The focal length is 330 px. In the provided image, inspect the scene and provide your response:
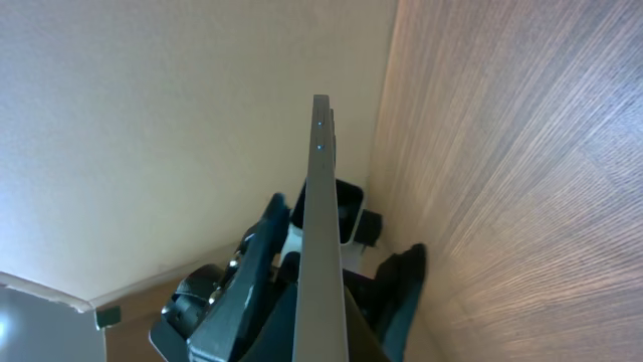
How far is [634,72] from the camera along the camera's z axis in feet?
0.656

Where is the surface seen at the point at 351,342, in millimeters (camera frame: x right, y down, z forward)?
(6, 31, 61)

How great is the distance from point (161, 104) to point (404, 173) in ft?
1.350

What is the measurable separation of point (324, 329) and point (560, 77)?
0.282 meters

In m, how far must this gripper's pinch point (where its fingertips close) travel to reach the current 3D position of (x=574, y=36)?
0.261

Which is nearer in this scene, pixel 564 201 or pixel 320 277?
pixel 320 277

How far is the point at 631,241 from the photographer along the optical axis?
0.235 metres

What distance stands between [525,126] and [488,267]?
0.215m

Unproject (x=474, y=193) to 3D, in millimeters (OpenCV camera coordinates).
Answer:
(195, 17, 404)

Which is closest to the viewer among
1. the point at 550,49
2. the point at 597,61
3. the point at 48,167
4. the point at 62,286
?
the point at 597,61

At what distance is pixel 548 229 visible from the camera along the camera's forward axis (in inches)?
12.14

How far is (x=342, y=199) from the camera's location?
21.5 cm

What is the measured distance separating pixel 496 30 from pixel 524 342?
1.207ft

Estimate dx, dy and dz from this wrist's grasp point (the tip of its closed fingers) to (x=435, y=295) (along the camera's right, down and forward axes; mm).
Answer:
(234, 195, 553)

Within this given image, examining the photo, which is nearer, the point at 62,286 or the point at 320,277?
the point at 320,277

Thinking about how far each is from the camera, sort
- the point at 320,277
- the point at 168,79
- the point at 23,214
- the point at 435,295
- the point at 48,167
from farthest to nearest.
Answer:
1. the point at 435,295
2. the point at 23,214
3. the point at 48,167
4. the point at 168,79
5. the point at 320,277

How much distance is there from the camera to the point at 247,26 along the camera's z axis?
382 mm

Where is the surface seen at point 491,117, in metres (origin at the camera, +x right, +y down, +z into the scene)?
(0.177, -0.064, 0.331)

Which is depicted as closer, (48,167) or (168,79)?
(168,79)

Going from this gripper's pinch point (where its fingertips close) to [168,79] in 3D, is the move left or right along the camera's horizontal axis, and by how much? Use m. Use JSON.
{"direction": "left", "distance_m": 0.187}

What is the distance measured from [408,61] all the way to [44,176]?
538mm

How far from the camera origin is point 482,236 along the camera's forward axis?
1.373 feet

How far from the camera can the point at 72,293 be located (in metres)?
0.751

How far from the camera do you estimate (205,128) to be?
0.491 m

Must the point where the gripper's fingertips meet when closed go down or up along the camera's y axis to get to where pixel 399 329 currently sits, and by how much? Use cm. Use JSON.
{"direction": "down", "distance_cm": 1.8}

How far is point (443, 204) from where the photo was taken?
49.2 centimetres

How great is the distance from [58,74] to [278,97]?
263mm
